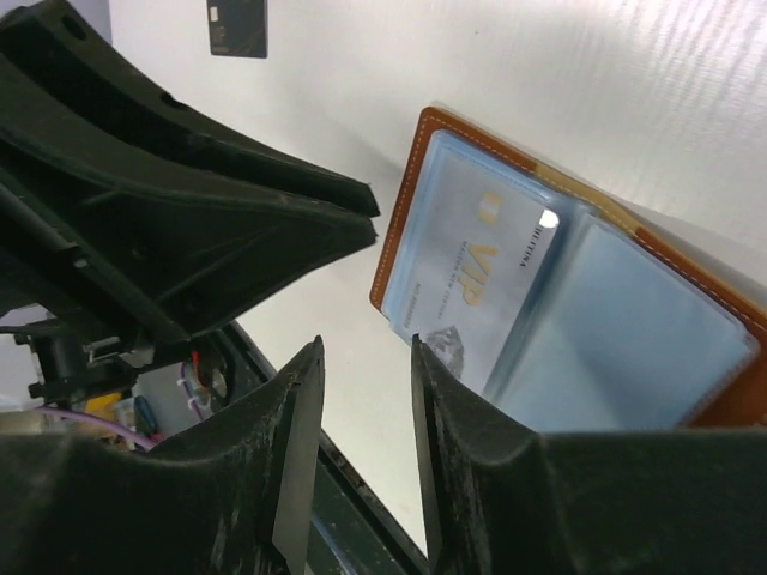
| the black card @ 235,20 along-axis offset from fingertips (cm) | 25 |
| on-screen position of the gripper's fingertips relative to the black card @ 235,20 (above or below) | below |
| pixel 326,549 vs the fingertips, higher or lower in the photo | lower |
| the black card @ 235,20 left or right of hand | left |
